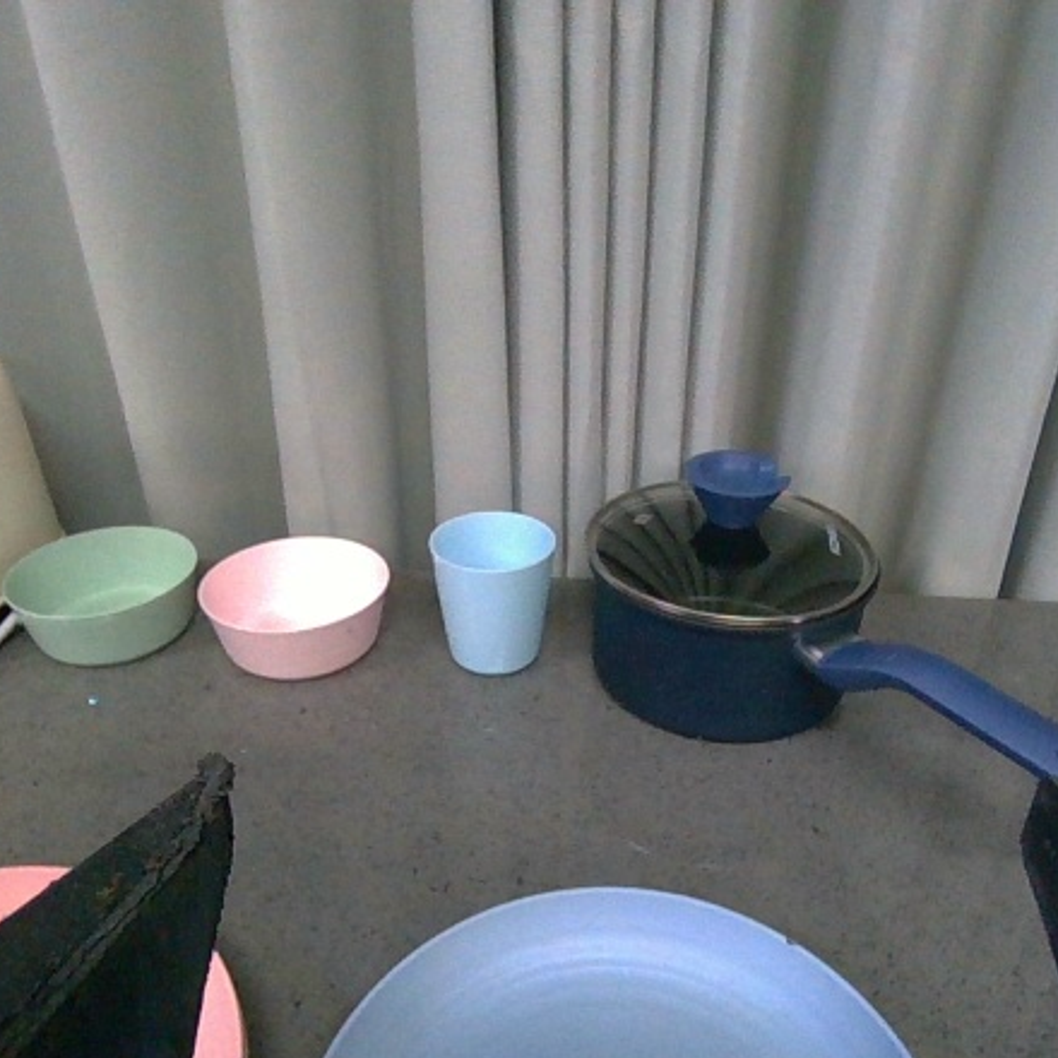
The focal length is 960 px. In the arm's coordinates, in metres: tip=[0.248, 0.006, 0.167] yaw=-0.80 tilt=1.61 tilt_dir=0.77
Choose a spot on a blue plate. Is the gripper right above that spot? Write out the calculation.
Blue plate: at (626, 1037)
Spot straight below the gripper: below the image
Error right in the image ≈ 0.018 m
Error up in the image ≈ 0.172 m
Image right, in the arm's axes = (cos(yaw), sin(yaw)) = (cos(-0.80), sin(-0.80)) = (0.697, -0.717)
Image up, in the arm's axes = (-sin(yaw), cos(yaw)) = (0.717, 0.697)
Move = error right × image right + error up × image up = 0.018 × (0.697, -0.717) + 0.172 × (0.717, 0.697) = (0.136, 0.107) m
Goal = tip + move = (0.248, 0.006) + (0.136, 0.107) = (0.384, 0.113) m
Length of the move = √(0.136² + 0.107²) = 0.173 m
Lined up (within 0.02 m)? 0.173 ≥ 0.02, so no
